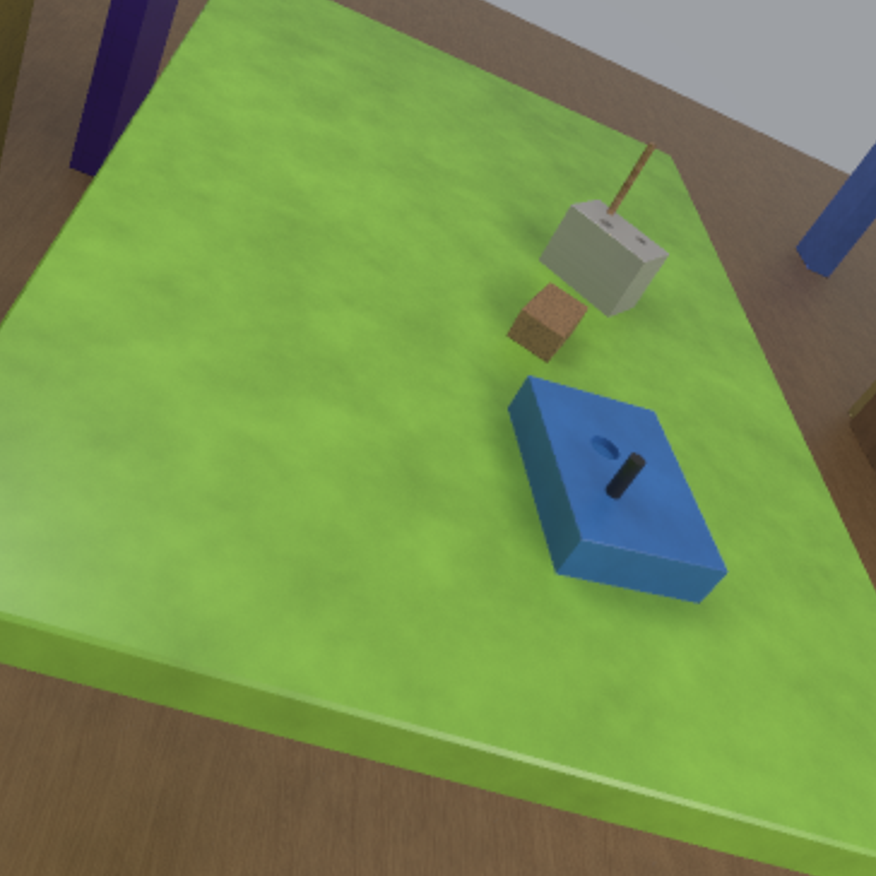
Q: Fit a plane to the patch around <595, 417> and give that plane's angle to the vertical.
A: 90 deg
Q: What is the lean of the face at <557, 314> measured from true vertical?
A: 89 deg
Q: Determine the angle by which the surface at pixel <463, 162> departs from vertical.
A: 90 deg
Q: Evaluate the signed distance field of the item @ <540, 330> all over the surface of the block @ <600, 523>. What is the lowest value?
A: 6.3 cm
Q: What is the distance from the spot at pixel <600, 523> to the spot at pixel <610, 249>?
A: 30.8 cm
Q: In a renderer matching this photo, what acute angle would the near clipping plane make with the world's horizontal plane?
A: 55 deg
